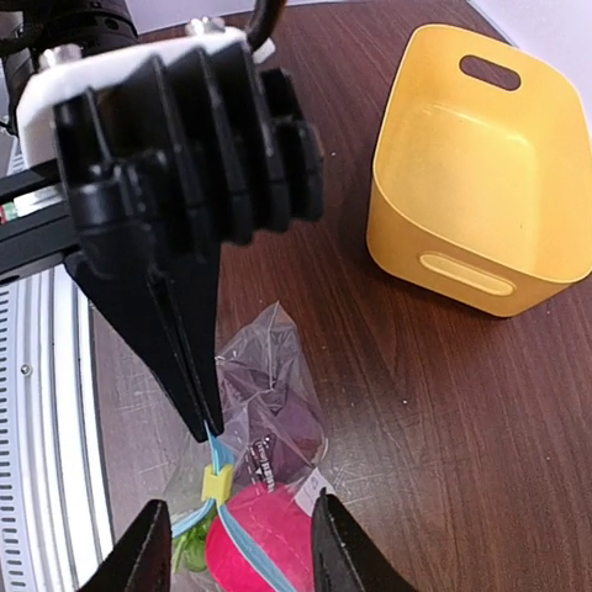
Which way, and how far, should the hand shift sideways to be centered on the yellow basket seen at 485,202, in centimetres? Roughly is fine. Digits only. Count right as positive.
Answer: 27
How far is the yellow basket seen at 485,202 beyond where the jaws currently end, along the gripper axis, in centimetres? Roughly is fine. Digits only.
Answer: 35
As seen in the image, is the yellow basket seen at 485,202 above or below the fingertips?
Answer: above
